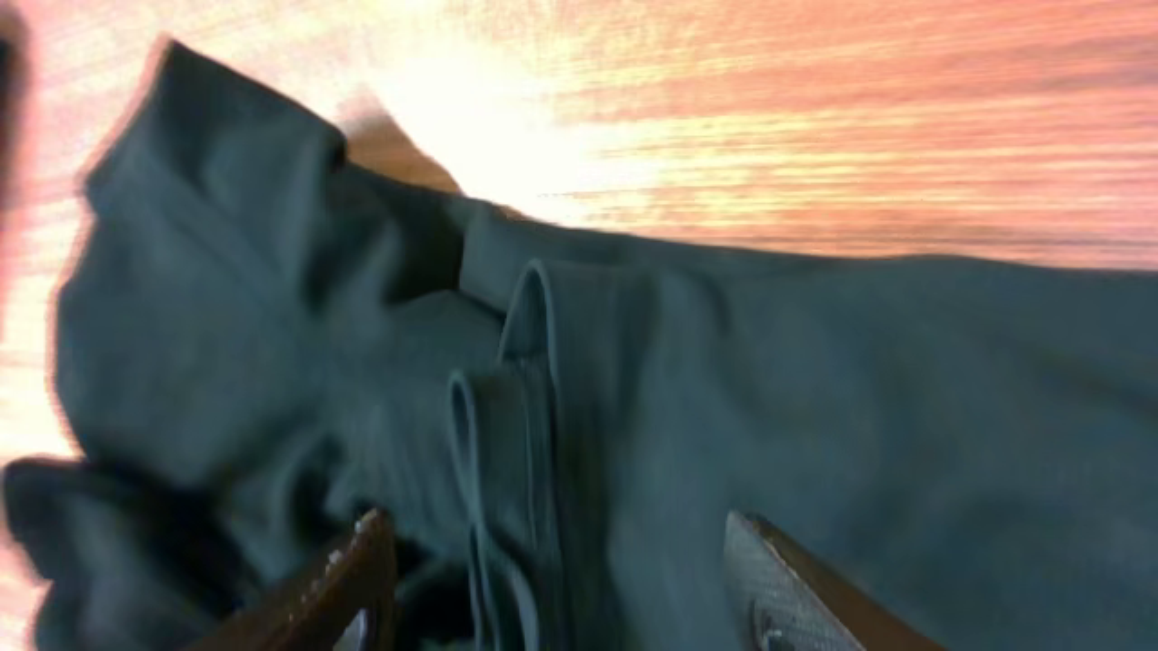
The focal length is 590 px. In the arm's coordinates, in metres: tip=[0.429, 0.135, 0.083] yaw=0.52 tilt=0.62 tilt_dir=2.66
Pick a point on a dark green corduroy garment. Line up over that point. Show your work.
Dark green corduroy garment: at (348, 344)
Going straight down, the gripper lands at: (650, 483)
Gap right in the image ≈ -0.093 m
Gap up in the image ≈ 0.035 m
Image right, in the arm's axes = (cos(yaw), sin(yaw)) = (cos(0.52), sin(0.52)) = (0.868, 0.497)
Image up, in the arm's axes = (-sin(yaw), cos(yaw)) = (-0.497, 0.868)
Move = gap right × image right + gap up × image up = -0.093 × (0.868, 0.497) + 0.035 × (-0.497, 0.868) = (-0.098, -0.016) m
Target = tip + move = (0.429, 0.135) + (-0.098, -0.016) = (0.331, 0.119) m
Length of the move = √((-0.098)² + (-0.016)²) = 0.099 m
Lined up already (within 0.02 m)? 0.099 ≥ 0.02, so no
